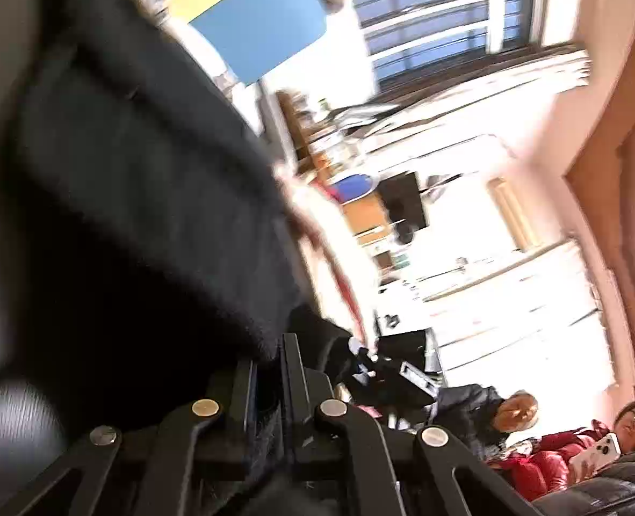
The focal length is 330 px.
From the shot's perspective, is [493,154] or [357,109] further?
[493,154]

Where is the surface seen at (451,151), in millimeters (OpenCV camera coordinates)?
(1044, -792, 2289)

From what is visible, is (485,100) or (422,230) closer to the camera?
(485,100)

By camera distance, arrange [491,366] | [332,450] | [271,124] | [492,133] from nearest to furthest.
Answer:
[332,450]
[271,124]
[492,133]
[491,366]

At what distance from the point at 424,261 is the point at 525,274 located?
3.611ft

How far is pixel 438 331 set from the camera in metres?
3.004

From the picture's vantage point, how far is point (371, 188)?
7.995ft

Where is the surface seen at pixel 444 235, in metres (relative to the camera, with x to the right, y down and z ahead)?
(1.310, -0.218, 3.230)

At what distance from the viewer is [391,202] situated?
9.309ft

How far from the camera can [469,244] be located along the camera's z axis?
3.122m

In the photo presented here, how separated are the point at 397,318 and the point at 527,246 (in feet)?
5.033

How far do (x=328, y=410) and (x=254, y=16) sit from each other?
1.209 meters

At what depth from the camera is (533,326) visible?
270.0 centimetres

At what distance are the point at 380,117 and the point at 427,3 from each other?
793mm

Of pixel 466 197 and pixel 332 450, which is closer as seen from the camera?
pixel 332 450

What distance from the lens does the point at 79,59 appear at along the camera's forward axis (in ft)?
0.325

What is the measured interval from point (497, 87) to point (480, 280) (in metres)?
1.912

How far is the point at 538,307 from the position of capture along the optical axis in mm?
2724

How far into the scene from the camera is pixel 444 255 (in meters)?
3.195

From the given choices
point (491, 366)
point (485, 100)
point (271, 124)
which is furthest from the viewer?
point (491, 366)

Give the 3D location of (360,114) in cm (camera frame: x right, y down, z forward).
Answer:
(27.6, -84.2, 181.6)

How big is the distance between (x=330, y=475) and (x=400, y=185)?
281.7cm

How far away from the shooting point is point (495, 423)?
3.673 ft
